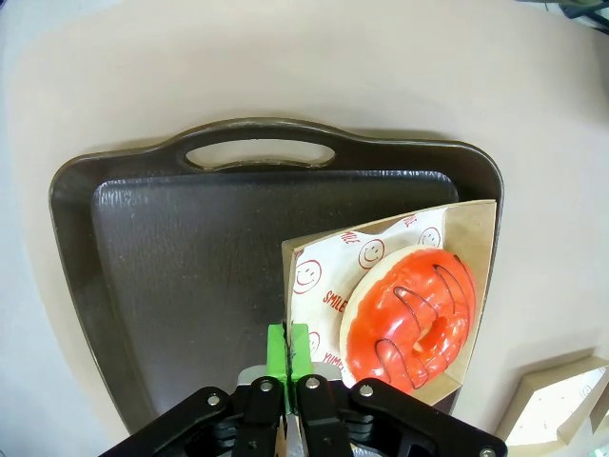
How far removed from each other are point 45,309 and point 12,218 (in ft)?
0.290

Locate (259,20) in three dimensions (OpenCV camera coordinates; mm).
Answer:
(-24, -131, 181)

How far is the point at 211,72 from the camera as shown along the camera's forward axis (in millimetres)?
192

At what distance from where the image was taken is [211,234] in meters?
0.223

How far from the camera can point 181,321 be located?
0.804ft

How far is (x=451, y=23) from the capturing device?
0.585 feet

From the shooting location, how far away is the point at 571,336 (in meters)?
0.259

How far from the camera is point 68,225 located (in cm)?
20.4

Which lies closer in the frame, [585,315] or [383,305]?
[383,305]

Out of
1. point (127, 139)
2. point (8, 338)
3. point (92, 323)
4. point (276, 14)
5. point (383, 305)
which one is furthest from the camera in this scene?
point (8, 338)

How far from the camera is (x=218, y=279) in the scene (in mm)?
233

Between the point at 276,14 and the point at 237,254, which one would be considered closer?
the point at 276,14

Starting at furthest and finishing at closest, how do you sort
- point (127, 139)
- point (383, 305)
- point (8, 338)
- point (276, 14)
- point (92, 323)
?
point (8, 338) > point (92, 323) > point (127, 139) > point (276, 14) > point (383, 305)

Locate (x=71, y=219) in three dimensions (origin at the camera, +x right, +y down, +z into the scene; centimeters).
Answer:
(-15.8, -1.1, 20.5)

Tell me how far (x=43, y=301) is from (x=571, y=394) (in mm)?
562

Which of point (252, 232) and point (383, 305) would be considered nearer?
point (383, 305)

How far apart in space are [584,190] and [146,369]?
40.1 cm

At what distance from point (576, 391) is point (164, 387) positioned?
443 mm

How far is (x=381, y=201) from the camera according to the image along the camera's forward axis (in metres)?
0.215

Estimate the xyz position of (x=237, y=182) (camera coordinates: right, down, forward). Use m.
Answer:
(-0.038, -0.033, 0.212)

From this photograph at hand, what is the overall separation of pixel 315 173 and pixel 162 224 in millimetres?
107

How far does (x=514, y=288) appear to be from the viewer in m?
0.239

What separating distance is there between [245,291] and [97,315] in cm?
12.3
